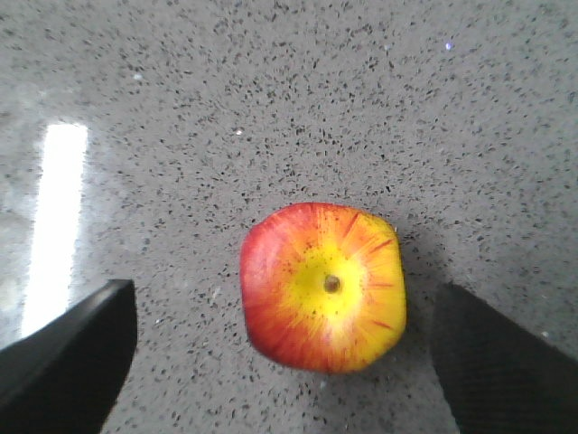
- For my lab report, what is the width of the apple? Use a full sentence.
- The real width of the apple is roughly 5.7 cm.
